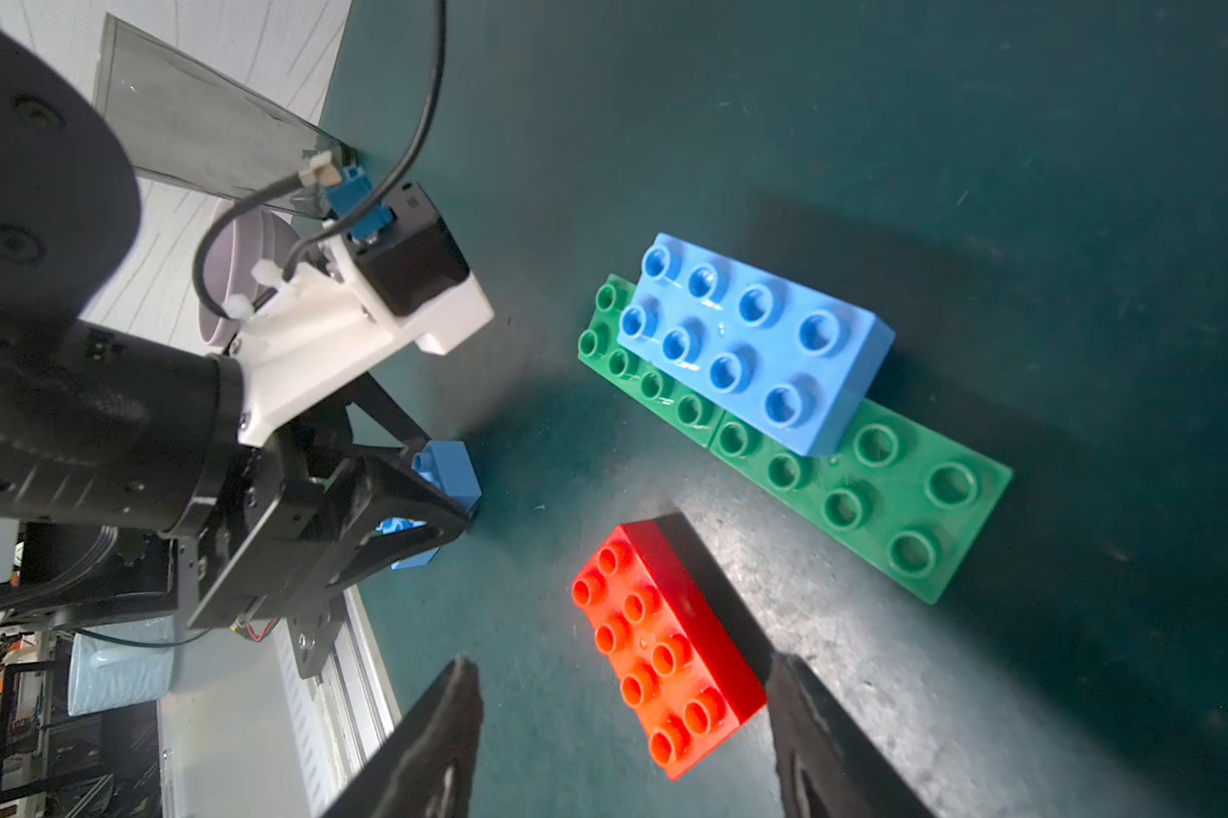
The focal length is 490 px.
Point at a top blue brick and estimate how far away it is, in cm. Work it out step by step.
Position in the image: (763, 343)
Endpoints: (640, 279), (863, 398)
Apparent size = √((863 - 640)² + (398 - 279)²) = 253 px
Physical size ≈ 6.5 cm
Depth = focal length × physical size / apparent size = 490 × 6.5 / 253 = 12.6 cm
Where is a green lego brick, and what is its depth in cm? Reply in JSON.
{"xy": [905, 493], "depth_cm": 11.3}
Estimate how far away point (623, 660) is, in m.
0.16
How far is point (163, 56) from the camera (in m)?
0.31
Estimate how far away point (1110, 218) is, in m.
0.11
